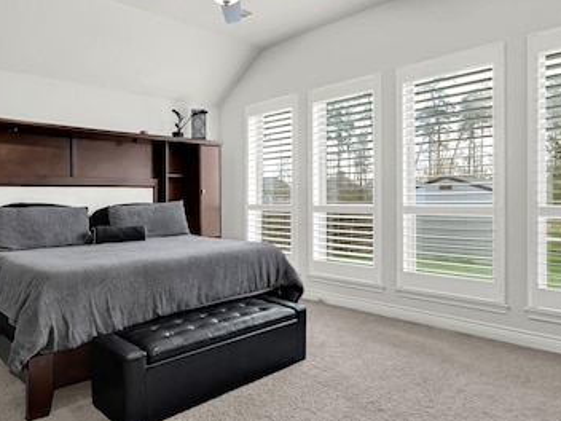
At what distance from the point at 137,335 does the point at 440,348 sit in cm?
230

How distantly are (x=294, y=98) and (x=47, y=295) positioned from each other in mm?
3631

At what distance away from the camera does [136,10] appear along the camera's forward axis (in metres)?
4.27

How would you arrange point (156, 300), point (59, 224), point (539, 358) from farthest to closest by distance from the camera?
point (59, 224) > point (539, 358) > point (156, 300)

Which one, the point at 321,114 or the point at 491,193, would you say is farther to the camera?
the point at 321,114

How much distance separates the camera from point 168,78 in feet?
17.4

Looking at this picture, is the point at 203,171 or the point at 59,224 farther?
the point at 203,171

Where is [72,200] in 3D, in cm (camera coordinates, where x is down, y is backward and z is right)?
(-11, -463, -221)

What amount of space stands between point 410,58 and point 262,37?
73.6 inches

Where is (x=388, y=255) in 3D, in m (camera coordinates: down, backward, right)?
(0.44, -4.38, 1.04)

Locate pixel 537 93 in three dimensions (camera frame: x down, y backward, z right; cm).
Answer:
(-89, -343, 195)

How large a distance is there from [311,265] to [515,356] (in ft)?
7.41

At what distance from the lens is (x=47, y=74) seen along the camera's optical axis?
4502mm

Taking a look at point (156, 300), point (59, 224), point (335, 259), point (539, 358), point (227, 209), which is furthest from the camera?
point (227, 209)

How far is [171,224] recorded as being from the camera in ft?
15.1

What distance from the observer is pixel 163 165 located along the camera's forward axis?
5392 millimetres

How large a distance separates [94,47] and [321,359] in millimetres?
3730

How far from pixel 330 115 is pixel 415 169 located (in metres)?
1.19

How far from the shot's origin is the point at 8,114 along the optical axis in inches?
169

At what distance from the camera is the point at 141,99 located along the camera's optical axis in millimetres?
5370

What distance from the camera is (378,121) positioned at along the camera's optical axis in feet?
14.5

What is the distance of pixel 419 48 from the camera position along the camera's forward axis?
4094mm

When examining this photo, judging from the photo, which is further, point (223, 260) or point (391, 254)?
point (391, 254)
